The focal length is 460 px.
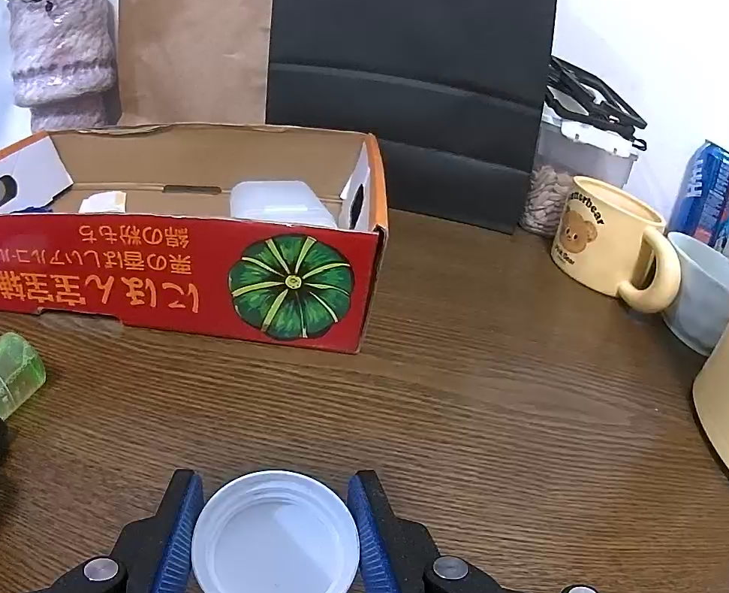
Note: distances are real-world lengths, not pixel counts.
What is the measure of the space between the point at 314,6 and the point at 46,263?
316 millimetres

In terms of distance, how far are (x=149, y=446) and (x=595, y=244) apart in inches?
13.81

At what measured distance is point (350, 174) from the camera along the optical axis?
15.93 inches

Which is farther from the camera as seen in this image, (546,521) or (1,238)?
(1,238)

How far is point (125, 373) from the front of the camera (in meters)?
0.198

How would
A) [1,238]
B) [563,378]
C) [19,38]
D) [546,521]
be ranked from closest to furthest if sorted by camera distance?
[546,521] → [1,238] → [563,378] → [19,38]

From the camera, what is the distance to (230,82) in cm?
42.9

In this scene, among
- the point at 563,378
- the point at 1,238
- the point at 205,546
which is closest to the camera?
the point at 205,546

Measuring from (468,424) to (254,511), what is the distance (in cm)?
13.4

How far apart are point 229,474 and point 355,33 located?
370 mm

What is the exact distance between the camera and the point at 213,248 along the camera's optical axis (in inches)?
7.91

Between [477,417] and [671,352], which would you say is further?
[671,352]

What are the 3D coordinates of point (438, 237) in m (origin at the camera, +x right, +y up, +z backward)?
(0.064, 0.051, -0.392)

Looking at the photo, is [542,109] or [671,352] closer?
[671,352]

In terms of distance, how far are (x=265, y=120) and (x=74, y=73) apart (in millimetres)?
238

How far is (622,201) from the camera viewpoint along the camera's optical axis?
0.386m

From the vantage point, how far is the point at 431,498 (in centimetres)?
16.9

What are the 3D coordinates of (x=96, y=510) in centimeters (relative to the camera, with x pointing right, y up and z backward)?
(-9.6, -7.7, -13.4)

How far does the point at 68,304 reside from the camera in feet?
0.716

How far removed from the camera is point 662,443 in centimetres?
21.8

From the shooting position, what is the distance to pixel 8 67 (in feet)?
1.585

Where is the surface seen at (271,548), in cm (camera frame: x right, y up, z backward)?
(-2.0, -5.7, -9.2)

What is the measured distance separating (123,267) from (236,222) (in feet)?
0.217
